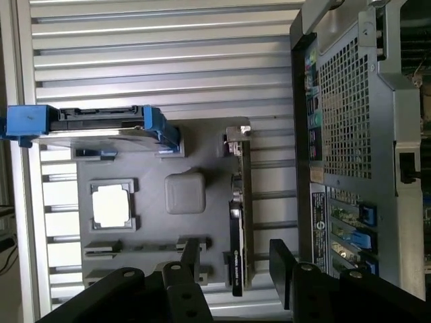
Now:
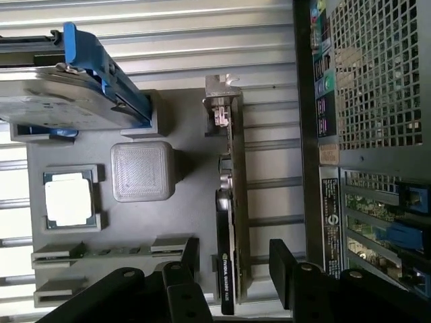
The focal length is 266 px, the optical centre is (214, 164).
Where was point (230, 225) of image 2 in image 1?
[240, 229]
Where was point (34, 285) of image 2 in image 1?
[80, 273]
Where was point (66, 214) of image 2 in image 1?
[108, 218]
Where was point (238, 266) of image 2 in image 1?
[245, 259]
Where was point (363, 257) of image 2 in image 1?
[344, 255]
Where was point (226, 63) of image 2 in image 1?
[236, 97]
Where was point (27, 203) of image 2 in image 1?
[76, 208]
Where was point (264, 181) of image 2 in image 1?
[267, 193]
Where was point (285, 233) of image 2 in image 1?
[282, 235]
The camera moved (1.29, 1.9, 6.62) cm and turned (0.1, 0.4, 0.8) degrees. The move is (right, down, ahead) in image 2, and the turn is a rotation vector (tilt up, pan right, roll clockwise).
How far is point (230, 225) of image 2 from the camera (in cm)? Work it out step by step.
In image 1: (240, 229)
Lens distortion: small
Corrected for the turn = (240, 229) rotated by (-0.1, -0.4, -0.8) degrees = (239, 229)
Shift in x = 239 - 230 = 9 px, too small to triangulate
Depth ≈ 19.1 cm
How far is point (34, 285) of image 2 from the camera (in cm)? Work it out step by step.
In image 1: (80, 273)
Lens distortion: small
Corrected for the turn = (80, 273) rotated by (-0.1, -0.4, -0.8) degrees = (79, 276)
Shift in x = 79 - 34 = 45 px
Pixels from centre = 79 - 214 = -135 px
Depth = (focal length · move right - pixels from centre · move ahead) / shift = (266 · 1.29 - (-135) · 6.62) / 45 = (343.14 - (-893.7)) / 45 = 1236.84 / 45 = 27.5 cm
